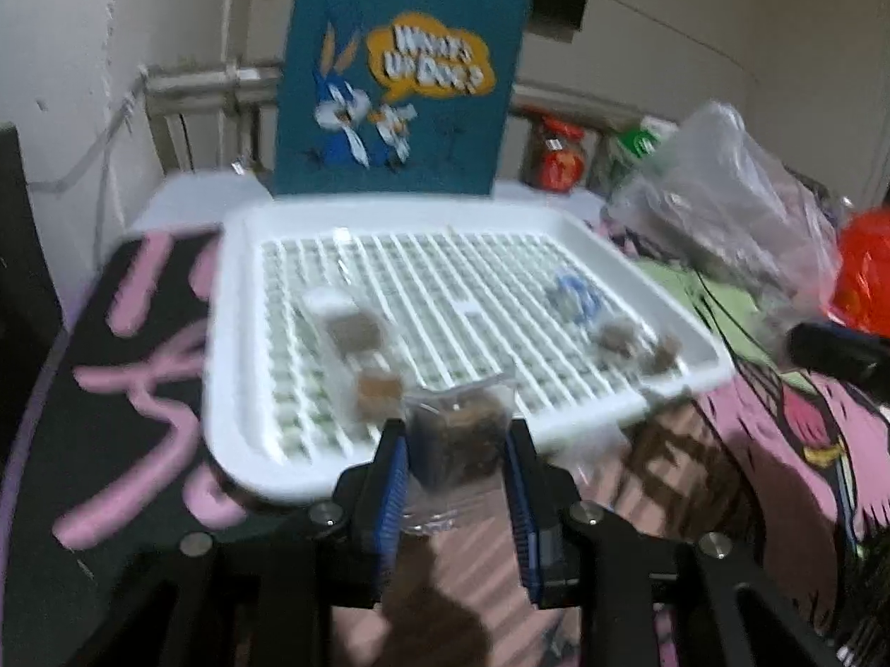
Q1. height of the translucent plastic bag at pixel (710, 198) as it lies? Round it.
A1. Its top is 18 cm up.

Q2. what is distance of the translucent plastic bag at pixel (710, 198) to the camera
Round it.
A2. The depth is 45 cm.

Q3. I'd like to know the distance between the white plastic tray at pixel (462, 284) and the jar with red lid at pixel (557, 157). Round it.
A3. They're about 34 cm apart.

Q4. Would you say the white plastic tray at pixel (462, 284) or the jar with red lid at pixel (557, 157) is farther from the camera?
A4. Farther: the jar with red lid

